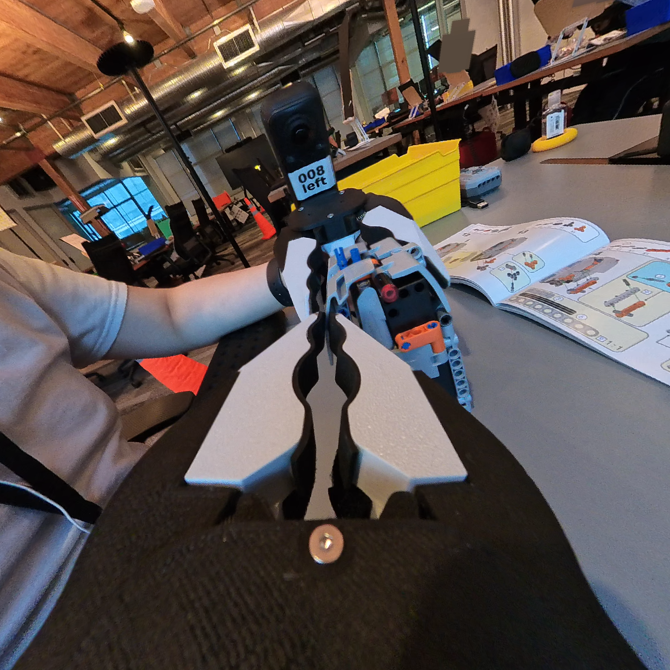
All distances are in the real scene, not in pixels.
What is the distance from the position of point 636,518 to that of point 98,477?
0.37 metres

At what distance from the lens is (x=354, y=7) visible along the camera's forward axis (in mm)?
4618

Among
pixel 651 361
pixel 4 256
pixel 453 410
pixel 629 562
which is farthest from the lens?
pixel 4 256

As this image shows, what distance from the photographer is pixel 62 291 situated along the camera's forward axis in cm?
33.1

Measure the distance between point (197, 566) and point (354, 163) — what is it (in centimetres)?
183.7

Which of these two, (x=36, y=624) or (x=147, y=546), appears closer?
(x=147, y=546)

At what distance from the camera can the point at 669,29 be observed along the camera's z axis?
140.8 centimetres

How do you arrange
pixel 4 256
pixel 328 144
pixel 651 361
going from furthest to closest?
pixel 4 256 > pixel 328 144 > pixel 651 361

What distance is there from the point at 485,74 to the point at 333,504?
5.01 meters

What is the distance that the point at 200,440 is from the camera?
0.07 meters

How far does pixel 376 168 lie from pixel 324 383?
541 mm

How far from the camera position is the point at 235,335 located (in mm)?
403

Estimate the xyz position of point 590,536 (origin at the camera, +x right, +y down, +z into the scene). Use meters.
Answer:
(0.109, 0.086, 0.125)

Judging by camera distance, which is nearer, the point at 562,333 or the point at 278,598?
the point at 278,598

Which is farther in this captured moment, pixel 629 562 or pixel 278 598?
pixel 629 562

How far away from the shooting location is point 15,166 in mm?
4980

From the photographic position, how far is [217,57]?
4.79 meters

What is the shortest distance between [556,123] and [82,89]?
7.06 meters

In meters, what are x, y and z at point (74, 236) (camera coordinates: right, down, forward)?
(-2.884, -1.084, 3.228)

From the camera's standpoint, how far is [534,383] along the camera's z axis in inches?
7.59

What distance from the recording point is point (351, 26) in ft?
5.45

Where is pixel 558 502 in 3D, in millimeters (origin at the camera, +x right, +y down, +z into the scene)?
(105, 79, 139)

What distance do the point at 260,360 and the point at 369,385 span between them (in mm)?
38
